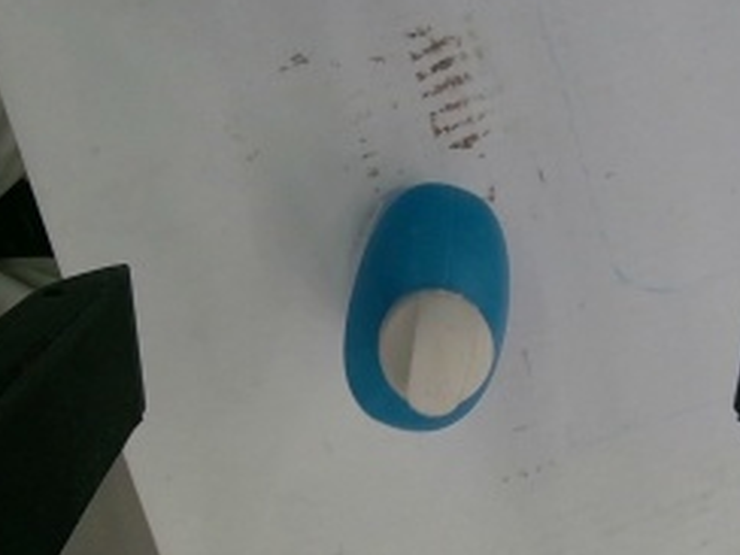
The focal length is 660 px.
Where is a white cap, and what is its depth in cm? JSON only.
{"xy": [435, 353], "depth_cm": 18.3}
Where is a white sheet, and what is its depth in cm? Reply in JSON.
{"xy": [238, 104], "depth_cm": 36.6}
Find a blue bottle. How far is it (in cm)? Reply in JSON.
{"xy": [426, 289], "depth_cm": 19.2}
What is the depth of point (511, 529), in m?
0.39
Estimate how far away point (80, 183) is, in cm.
36.7
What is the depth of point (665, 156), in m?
0.38
